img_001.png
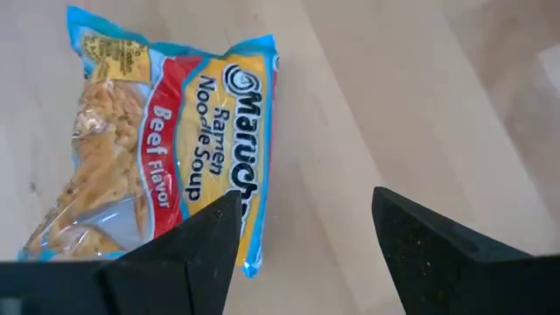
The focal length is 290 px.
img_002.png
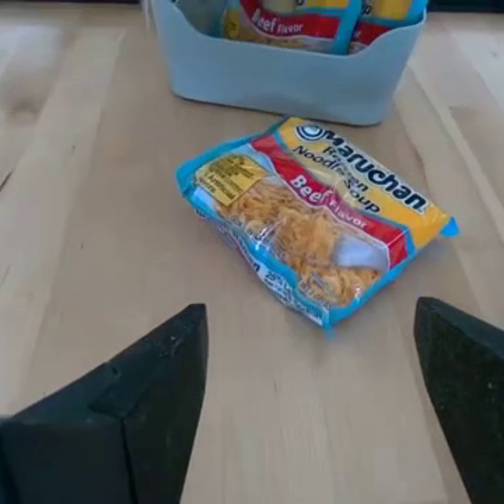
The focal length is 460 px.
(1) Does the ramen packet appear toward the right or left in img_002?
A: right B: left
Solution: A: right
